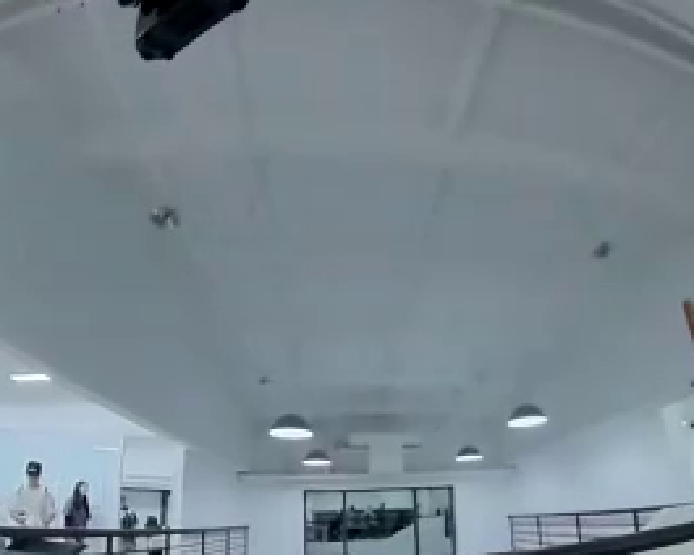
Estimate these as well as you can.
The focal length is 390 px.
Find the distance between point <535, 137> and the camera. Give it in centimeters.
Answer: 272.0 centimeters
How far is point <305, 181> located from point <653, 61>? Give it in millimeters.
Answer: 2612 millimeters
